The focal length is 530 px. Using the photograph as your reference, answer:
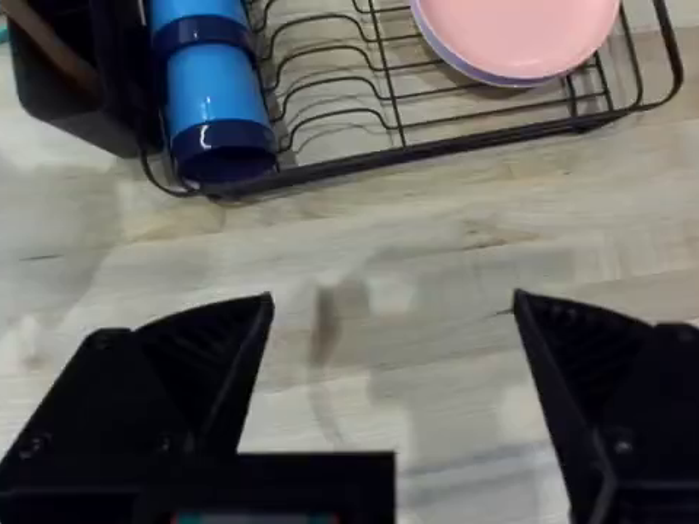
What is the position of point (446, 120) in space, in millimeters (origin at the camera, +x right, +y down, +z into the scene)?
(87, -127, 469)

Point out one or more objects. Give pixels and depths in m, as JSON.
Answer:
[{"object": "rack", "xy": [468, 101], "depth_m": 0.472}, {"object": "blue cylindrical cup", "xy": [210, 80], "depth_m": 0.382}]

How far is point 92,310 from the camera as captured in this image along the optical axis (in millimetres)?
454

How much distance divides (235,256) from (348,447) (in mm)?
185

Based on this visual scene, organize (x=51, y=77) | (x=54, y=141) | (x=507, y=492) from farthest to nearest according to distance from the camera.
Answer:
(x=54, y=141) > (x=507, y=492) > (x=51, y=77)

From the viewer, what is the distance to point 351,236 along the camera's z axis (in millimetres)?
460

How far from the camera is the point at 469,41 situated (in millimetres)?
429

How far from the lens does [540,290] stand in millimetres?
456

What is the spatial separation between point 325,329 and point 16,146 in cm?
30.3

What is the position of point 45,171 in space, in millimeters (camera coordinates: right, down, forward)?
(-255, -77, 466)

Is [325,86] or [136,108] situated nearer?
[136,108]

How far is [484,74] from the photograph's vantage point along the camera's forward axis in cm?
41.7

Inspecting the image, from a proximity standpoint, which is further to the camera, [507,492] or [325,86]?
[325,86]

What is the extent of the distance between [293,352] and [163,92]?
0.227 m

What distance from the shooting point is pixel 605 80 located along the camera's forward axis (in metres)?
0.469

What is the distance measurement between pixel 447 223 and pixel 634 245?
0.555 ft

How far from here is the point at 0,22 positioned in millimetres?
478

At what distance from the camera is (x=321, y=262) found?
45.8 centimetres
